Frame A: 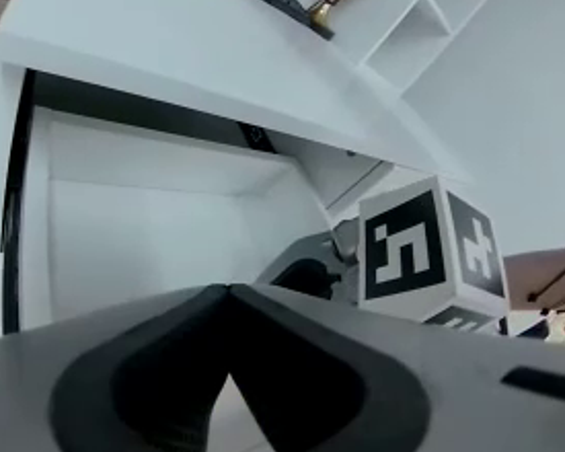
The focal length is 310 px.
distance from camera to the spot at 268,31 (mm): 355
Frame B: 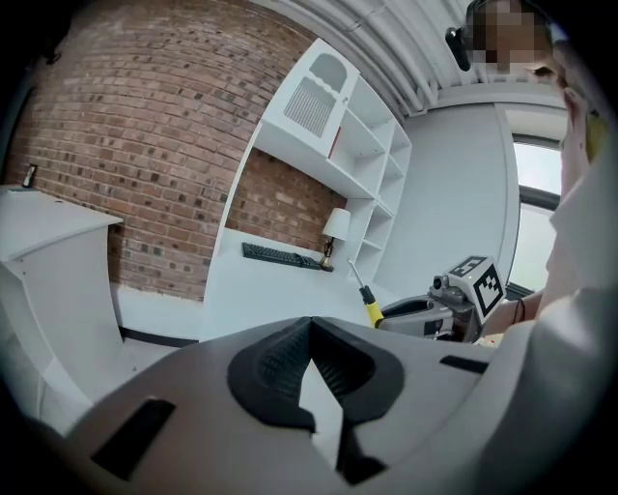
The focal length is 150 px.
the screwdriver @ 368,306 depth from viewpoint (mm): 181
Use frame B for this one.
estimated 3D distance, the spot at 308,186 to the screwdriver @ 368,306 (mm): 847
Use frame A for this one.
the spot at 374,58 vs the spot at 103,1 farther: spot at 374,58
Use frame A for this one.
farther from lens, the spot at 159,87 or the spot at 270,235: spot at 270,235
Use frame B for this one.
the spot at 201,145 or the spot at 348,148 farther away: spot at 348,148
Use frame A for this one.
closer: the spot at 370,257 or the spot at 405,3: spot at 370,257
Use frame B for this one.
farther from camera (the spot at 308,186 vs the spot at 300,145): spot at 308,186
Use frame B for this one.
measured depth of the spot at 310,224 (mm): 970
